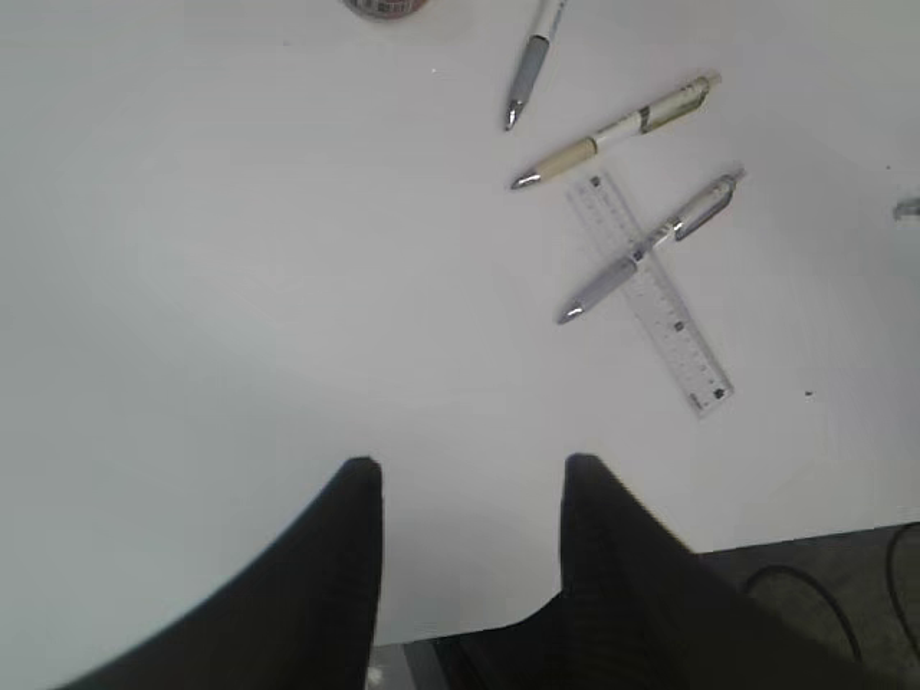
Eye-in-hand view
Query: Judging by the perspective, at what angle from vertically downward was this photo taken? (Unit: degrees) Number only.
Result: 12
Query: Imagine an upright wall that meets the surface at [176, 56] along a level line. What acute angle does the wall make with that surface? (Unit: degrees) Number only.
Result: 90
